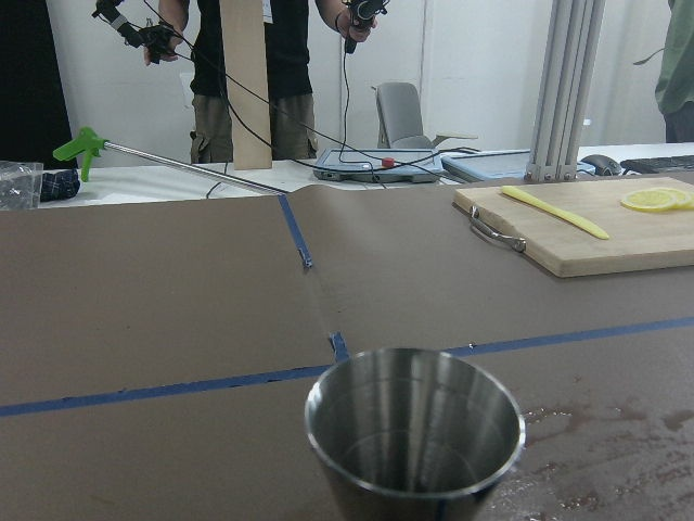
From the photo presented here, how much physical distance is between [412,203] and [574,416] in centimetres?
40.2

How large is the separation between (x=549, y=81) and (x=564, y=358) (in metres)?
0.48

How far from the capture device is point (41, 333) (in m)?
0.36

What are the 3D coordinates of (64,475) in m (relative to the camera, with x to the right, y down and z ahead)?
(-0.137, 0.103, 0.244)

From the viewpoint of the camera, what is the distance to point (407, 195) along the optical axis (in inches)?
26.75

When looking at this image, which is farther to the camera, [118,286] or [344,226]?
[344,226]

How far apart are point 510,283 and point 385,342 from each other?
0.480 ft

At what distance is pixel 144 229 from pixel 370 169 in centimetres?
65.3

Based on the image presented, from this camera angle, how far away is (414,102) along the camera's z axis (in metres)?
2.37

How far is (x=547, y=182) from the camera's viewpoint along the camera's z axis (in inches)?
28.42

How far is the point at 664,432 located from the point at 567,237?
25.3 cm

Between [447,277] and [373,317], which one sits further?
[447,277]

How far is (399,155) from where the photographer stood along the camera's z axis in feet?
4.11

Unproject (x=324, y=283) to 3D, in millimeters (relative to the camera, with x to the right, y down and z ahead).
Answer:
(-20, 18, 434)

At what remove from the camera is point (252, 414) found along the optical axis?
0.28m

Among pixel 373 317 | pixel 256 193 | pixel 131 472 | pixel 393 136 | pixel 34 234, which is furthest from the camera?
pixel 393 136

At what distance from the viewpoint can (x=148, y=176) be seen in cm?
118.1

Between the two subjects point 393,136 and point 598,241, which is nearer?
point 598,241

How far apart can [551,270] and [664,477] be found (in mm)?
232

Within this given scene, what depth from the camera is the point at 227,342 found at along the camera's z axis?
1.150ft

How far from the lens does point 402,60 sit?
2.50m

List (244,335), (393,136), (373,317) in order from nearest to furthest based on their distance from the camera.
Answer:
1. (244,335)
2. (373,317)
3. (393,136)

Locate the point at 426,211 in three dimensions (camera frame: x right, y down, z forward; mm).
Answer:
(97, -64, 620)
